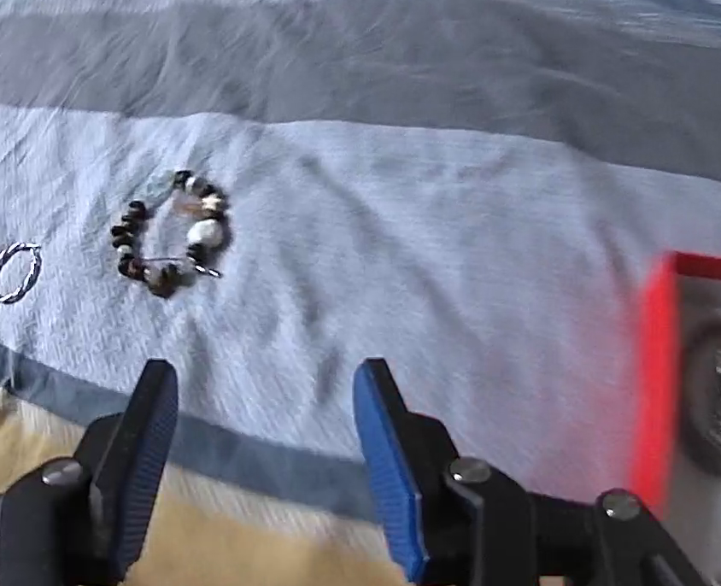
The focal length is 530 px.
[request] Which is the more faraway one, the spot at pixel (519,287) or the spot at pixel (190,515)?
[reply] The spot at pixel (519,287)
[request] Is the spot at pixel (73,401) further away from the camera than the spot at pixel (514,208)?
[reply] No
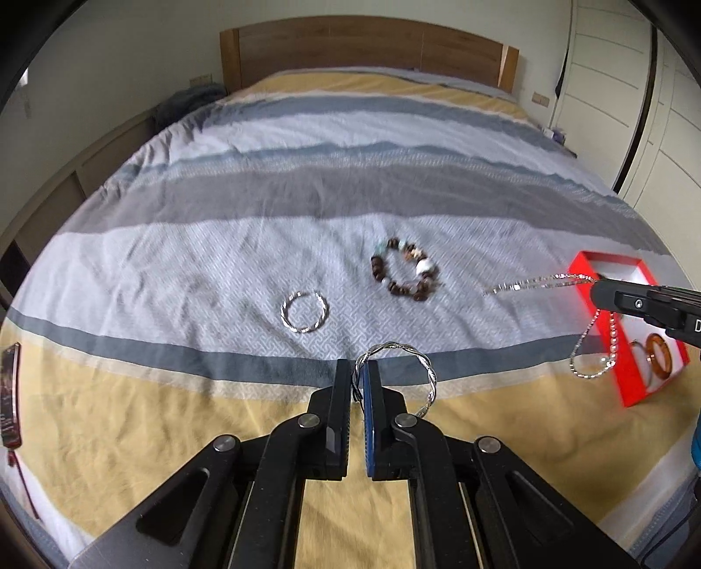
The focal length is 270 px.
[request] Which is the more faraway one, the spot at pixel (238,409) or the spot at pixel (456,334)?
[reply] The spot at pixel (456,334)
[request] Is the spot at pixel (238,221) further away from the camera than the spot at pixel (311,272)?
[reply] Yes
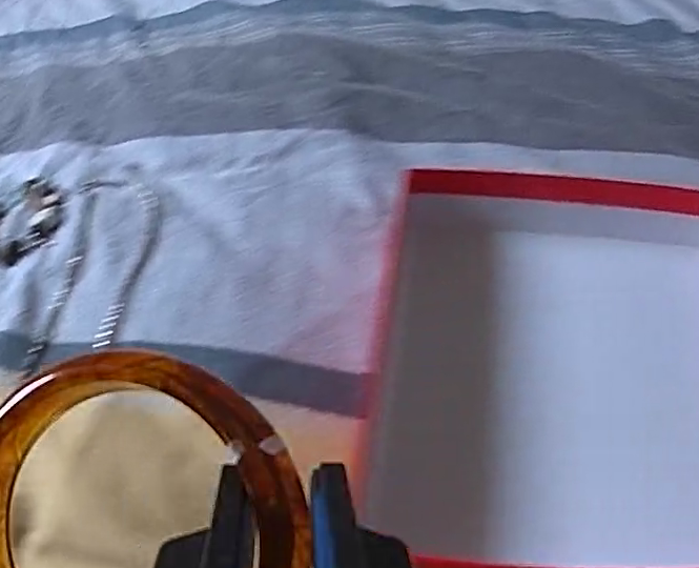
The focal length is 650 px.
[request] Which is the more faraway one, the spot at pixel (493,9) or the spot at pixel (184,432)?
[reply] The spot at pixel (493,9)
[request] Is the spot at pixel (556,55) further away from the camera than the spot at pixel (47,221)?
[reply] Yes
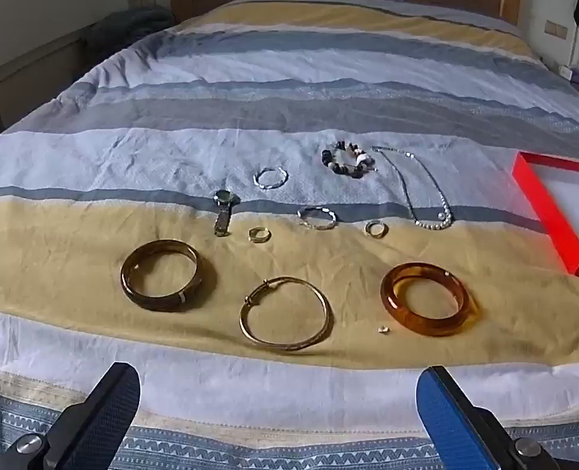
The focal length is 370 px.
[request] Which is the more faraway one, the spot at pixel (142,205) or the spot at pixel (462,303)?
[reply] The spot at pixel (142,205)
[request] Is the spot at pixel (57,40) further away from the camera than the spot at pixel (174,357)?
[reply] Yes
